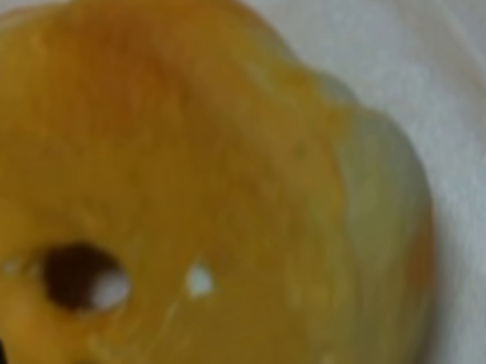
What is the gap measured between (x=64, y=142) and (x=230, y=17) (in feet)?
0.12

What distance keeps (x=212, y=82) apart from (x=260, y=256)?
2.9 cm

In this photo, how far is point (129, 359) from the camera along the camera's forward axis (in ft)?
0.46

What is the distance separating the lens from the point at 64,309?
0.516 feet

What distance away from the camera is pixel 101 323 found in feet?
0.49

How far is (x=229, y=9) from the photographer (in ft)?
0.43

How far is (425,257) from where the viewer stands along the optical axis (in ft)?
0.43

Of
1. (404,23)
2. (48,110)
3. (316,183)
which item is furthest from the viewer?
(404,23)

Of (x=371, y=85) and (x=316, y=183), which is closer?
(x=316, y=183)

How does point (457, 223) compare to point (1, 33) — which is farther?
point (457, 223)

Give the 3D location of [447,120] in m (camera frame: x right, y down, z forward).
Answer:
(0.045, -0.014, 0.169)

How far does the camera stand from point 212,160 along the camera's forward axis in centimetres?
12.3

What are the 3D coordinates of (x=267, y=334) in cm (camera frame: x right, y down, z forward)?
(0.4, 2.4, 12.3)

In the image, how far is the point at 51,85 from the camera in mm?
138

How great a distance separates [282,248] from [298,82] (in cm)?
2.7

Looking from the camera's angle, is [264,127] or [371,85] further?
[371,85]

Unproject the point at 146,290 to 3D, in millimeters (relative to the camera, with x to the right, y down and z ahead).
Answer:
(-17, 19, 136)

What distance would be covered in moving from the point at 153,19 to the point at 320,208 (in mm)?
42

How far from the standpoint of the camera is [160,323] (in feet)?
0.44

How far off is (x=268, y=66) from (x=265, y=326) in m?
0.04

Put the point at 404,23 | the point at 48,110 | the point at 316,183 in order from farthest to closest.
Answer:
the point at 404,23 > the point at 48,110 > the point at 316,183

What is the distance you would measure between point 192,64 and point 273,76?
0.53 inches

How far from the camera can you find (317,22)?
0.554 feet
